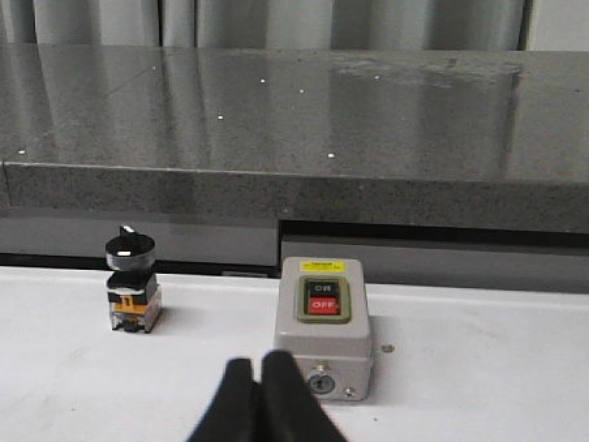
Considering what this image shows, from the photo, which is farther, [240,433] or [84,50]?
[84,50]

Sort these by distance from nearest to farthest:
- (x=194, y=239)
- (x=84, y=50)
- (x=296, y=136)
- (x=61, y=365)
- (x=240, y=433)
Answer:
1. (x=240, y=433)
2. (x=61, y=365)
3. (x=194, y=239)
4. (x=296, y=136)
5. (x=84, y=50)

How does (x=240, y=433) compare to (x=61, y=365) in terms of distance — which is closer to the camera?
(x=240, y=433)

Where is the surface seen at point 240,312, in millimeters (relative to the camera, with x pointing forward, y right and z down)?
(489, -42, 70)

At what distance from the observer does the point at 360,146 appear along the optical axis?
0.568 metres

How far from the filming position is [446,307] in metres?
0.504

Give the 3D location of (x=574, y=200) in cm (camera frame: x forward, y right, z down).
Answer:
(48.5, 20.3, -1.5)

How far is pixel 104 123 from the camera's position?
2.035ft

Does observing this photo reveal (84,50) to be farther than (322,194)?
Yes

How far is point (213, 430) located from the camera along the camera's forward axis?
0.085m

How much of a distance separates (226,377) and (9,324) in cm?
41.6

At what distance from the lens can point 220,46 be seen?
1085 mm

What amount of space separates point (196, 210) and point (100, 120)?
189 mm

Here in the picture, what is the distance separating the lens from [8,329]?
0.457 meters

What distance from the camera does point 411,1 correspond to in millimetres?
1064

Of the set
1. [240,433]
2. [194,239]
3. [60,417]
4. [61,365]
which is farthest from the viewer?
[194,239]

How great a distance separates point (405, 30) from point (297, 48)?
0.180 meters

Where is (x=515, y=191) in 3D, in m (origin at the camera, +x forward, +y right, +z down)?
(0.485, 0.162, -0.022)

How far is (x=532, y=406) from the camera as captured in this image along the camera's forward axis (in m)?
0.400

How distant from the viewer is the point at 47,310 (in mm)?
481

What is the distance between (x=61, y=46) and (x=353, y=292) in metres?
0.823

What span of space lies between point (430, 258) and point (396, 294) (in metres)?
0.040

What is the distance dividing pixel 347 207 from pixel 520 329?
153mm
